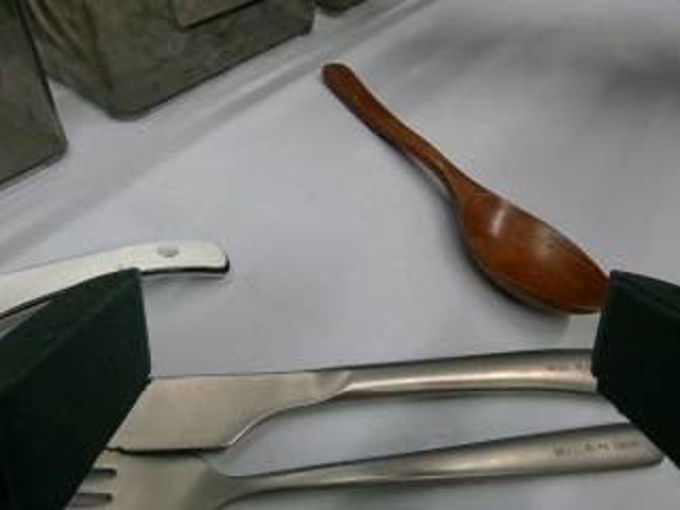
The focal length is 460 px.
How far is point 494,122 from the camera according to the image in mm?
255

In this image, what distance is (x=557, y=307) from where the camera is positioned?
0.526 feet

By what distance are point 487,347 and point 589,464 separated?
4.4 centimetres

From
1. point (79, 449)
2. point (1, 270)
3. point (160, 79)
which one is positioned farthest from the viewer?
point (160, 79)

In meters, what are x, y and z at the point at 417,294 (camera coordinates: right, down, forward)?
(0.028, 0.014, 0.169)

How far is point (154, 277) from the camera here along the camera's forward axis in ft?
0.513

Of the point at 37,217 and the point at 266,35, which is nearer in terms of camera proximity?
the point at 37,217

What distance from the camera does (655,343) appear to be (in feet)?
0.236

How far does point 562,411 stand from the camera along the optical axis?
146mm

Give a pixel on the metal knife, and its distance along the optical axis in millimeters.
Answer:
[358, 385], 137 millimeters

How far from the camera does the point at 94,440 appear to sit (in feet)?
0.221

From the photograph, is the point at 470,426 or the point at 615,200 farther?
the point at 615,200

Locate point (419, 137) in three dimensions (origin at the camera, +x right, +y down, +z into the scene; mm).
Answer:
(38, -56, 220)

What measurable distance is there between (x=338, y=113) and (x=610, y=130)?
0.160 metres

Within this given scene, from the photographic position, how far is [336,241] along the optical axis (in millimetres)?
180

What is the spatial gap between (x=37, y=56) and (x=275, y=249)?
0.108 m

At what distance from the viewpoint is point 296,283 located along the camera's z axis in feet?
0.539

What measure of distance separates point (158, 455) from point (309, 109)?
0.176 m
